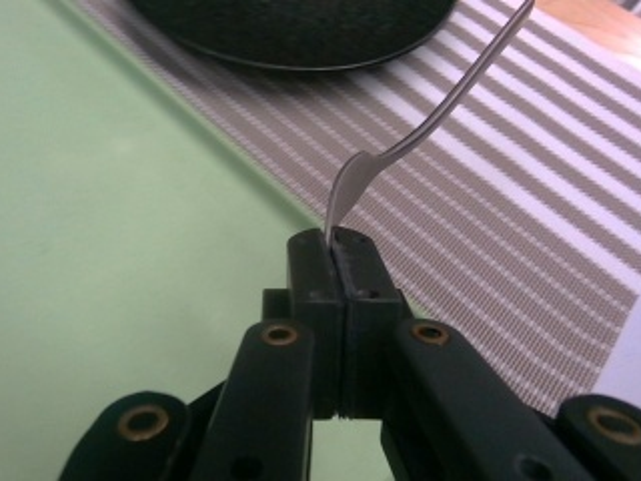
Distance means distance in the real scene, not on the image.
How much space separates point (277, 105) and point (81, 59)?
10.7 centimetres

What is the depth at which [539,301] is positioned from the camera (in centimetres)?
20.3

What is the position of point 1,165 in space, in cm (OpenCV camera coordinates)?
(-14.6, -3.4, 18.7)

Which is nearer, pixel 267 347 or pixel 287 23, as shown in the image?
pixel 267 347

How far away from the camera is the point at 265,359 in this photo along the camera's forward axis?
6.7 cm

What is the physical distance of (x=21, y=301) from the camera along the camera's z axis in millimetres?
163

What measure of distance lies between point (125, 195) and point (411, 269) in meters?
0.13

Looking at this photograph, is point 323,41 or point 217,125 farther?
point 323,41

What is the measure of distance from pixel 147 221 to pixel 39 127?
7.6 cm

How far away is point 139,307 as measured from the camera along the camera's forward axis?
169 mm

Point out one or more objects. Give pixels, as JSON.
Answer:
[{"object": "metal utensil", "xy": [423, 125]}]

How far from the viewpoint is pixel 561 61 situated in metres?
0.28

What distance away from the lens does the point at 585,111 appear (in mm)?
264

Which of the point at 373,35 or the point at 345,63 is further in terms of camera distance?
the point at 373,35

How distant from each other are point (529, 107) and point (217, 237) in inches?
7.63

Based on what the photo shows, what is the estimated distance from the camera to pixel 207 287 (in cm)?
17.7

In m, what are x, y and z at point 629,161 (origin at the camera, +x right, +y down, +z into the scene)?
(0.169, -0.043, 0.250)

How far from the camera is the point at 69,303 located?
16.5cm
